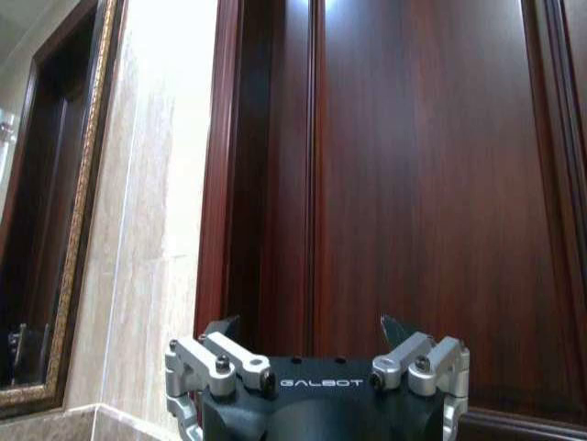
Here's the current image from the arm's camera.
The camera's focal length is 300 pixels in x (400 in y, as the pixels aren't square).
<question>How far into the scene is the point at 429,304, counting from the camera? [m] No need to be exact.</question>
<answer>0.46</answer>
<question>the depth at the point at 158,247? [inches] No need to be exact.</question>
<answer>29</answer>
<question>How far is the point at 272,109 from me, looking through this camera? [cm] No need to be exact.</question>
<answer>71</answer>
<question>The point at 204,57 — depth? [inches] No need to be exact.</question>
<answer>30</answer>
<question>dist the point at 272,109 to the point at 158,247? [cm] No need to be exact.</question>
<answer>38</answer>
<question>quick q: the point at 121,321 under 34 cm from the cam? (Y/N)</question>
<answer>N.</answer>
